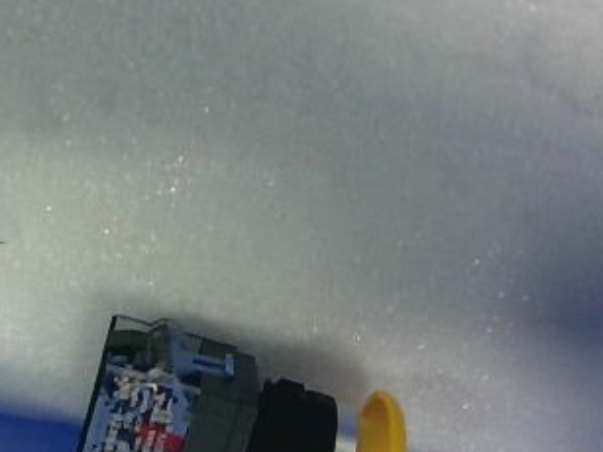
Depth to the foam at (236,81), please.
227 mm
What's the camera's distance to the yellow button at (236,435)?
220 mm
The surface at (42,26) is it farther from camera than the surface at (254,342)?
no
